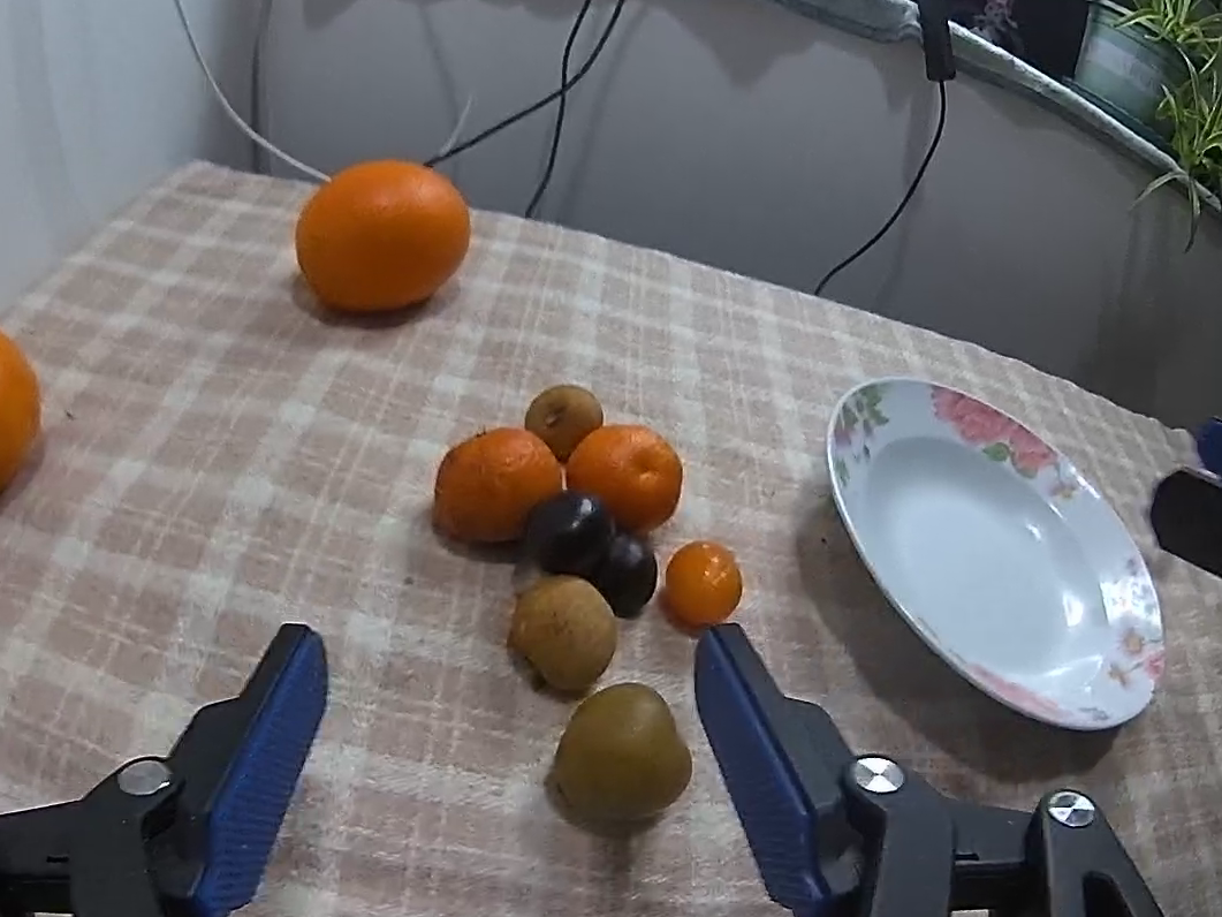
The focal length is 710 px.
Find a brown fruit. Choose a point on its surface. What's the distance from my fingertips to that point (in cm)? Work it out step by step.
Where the fingertips would meet: at (511, 638), depth: about 13.1 cm
Brown fruit: at (567, 630), depth: about 17.7 cm
Ahead = object depth - fingertip depth = 17.7 - 13.1 = 4.6 cm
Right of the fingertips: about 1.4 cm
Down from the fingertips: about 1.0 cm
Distance = sqrt(ahead^2 + right^2 + down^2) = sqrt(4.6^2 + 1.4^2 + 1.0^2) = 4.9 cm
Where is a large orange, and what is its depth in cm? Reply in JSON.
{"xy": [381, 235], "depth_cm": 27.1}
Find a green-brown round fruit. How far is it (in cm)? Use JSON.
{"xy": [567, 411], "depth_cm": 24.6}
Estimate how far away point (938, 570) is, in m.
0.237
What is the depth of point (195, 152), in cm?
42.1
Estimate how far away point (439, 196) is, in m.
0.284
